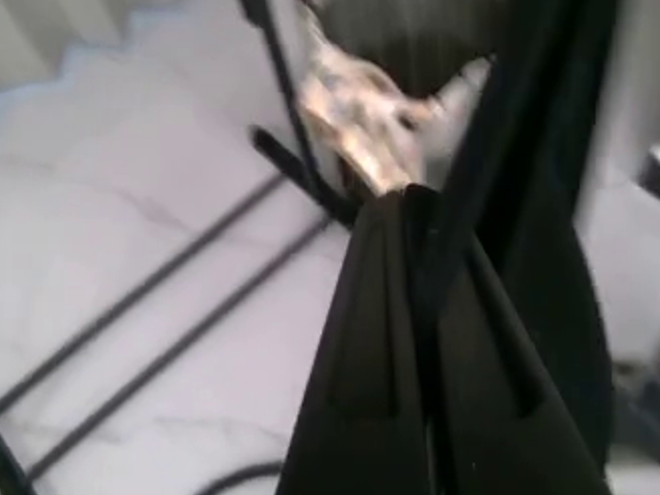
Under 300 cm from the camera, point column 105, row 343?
Yes
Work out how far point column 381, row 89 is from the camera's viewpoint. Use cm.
Approximately 79.3 cm.
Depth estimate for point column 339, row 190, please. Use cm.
Roughly 124.6 cm from the viewpoint.
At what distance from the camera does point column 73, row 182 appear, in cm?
137.9 cm, roughly.
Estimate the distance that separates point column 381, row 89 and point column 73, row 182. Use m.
About 0.841 m.
